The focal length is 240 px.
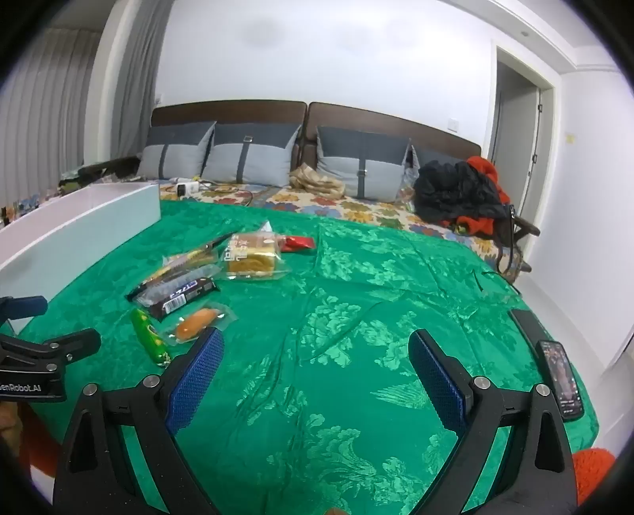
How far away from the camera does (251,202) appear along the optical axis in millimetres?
1030

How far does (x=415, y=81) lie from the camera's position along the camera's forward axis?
125.1 centimetres

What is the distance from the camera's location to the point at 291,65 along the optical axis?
1.28m

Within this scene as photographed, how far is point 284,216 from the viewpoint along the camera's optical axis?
0.66 meters

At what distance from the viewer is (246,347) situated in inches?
9.87

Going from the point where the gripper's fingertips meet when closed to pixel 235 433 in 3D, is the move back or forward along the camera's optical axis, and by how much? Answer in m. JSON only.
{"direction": "forward", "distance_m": 0.031}

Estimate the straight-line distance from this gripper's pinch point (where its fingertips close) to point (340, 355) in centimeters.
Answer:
14.9

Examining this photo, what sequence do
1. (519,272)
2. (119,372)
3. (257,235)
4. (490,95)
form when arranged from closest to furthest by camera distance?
(119,372)
(257,235)
(519,272)
(490,95)

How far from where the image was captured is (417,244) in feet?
2.01

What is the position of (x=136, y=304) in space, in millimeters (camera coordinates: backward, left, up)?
(-268, 242, -58)

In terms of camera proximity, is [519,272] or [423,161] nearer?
[519,272]

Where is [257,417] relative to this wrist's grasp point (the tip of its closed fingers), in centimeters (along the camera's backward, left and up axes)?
(-4.9, 5.0, -9.9)

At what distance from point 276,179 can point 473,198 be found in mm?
1098

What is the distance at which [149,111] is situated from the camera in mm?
1387

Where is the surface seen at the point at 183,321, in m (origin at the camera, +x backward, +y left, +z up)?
(-0.248, 0.149, -0.068)

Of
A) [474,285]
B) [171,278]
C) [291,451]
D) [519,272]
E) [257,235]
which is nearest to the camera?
[291,451]

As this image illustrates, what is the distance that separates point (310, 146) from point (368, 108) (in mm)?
480

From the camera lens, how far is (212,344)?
9.6cm

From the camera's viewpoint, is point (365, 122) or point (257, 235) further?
point (365, 122)

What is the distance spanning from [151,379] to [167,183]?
1.53 metres

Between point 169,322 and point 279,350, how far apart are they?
0.466 ft

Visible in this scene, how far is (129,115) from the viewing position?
49.09 inches

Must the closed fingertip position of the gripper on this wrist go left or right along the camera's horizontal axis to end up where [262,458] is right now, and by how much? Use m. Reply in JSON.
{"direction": "left", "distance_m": 0.042}

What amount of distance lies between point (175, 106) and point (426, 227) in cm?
193.1

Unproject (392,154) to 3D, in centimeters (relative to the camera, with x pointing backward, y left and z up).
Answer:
(-131.5, -47.4, 64.5)

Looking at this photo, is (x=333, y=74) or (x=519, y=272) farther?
(x=333, y=74)

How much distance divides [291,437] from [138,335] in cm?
19.9
